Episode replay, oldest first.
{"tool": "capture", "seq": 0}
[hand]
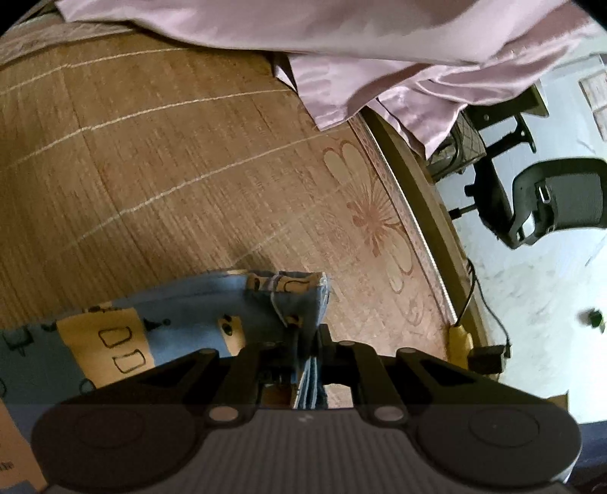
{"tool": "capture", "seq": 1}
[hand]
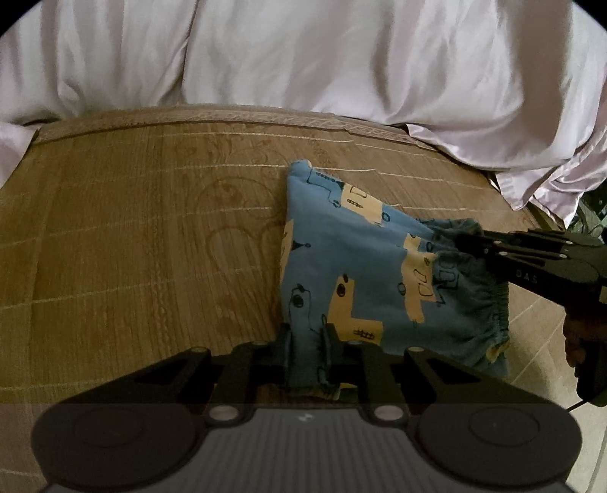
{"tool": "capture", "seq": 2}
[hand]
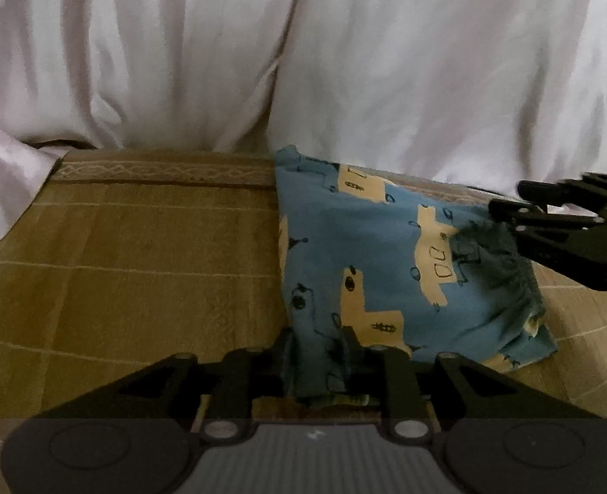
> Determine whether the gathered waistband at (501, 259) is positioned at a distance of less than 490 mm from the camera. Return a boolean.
true
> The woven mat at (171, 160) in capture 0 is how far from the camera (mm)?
161
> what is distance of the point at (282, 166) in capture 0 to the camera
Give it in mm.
237
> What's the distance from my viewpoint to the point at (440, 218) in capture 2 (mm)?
250
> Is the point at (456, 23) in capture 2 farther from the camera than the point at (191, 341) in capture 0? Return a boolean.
true
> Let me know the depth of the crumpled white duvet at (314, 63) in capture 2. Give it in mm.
257
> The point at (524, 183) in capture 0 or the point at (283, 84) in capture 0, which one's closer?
point at (283, 84) in capture 0
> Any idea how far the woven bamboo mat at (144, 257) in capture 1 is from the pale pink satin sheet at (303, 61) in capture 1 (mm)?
339
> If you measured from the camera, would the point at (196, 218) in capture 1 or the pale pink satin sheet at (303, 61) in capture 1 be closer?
point at (196, 218) in capture 1
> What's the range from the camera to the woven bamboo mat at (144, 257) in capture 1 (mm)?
184
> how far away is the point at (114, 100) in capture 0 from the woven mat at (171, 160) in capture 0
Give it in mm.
64
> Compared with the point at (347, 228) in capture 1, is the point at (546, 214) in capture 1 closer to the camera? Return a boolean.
false
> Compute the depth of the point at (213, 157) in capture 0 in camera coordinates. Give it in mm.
186
